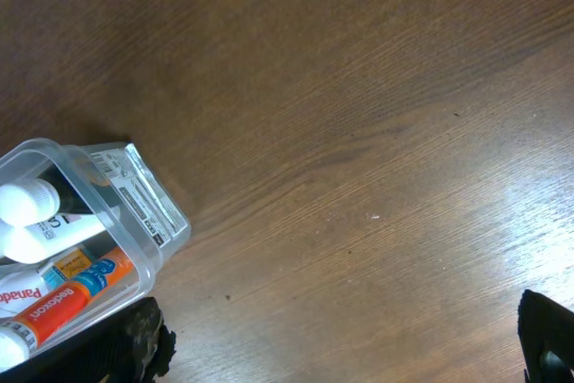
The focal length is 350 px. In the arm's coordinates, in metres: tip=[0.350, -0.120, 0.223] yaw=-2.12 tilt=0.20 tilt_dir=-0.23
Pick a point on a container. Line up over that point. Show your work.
Container: pixel (108, 175)
Going straight down, the gripper lands at: (343, 167)
Gap right in the picture ≈ -0.179 m
Gap up in the picture ≈ 0.004 m
Picture right, in the arm's axes = (cos(yaw), sin(yaw)) = (cos(-2.12), sin(-2.12)) = (-0.522, -0.853)
Picture up, in the arm's axes = (-sin(yaw), cos(yaw)) = (0.853, -0.522)
Move = gap right · picture right + gap up · picture up = -0.179 · (-0.522, -0.853) + 0.004 · (0.853, -0.522) = (0.097, 0.151) m
Target = tip + move = (0.350, -0.120) + (0.097, 0.151) = (0.447, 0.031) m
Length of the move = √(0.097² + 0.151²) = 0.179 m
Lined up before moving (within 0.02 m)? 0.179 ≥ 0.02, so no
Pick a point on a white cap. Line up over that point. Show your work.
White cap: pixel (26, 198)
Going straight down, the gripper lands at: (343, 167)
Gap right in the picture ≈ -0.205 m
Gap up in the picture ≈ -0.002 m
Picture right, in the arm's axes = (cos(yaw), sin(yaw)) = (cos(-2.12), sin(-2.12)) = (-0.522, -0.853)
Picture up, in the arm's axes = (-sin(yaw), cos(yaw)) = (0.853, -0.522)
Move = gap right · picture right + gap up · picture up = -0.205 · (-0.522, -0.853) + (-0.002) · (0.853, -0.522) = (0.105, 0.176) m
Target = tip + move = (0.350, -0.120) + (0.105, 0.176) = (0.455, 0.056) m
Length of the move = √(0.105² + 0.176²) = 0.205 m
Lined up before moving (within 0.02 m)? 0.205 ≥ 0.02, so no
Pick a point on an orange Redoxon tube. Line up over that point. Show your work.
Orange Redoxon tube: pixel (47, 315)
Going straight down, the gripper lands at: (343, 167)
Gap right in the picture ≈ -0.219 m
Gap up in the picture ≈ -0.096 m
Picture right, in the arm's axes = (cos(yaw), sin(yaw)) = (cos(-2.12), sin(-2.12)) = (-0.522, -0.853)
Picture up, in the arm's axes = (-sin(yaw), cos(yaw)) = (0.853, -0.522)
Move = gap right · picture right + gap up · picture up = -0.219 · (-0.522, -0.853) + (-0.096) · (0.853, -0.522) = (0.032, 0.237) m
Target = tip + move = (0.350, -0.120) + (0.032, 0.237) = (0.382, 0.117) m
Length of the move = √(0.032² + 0.237²) = 0.239 m
Lined up before moving (within 0.02 m)? 0.239 ≥ 0.02, so no
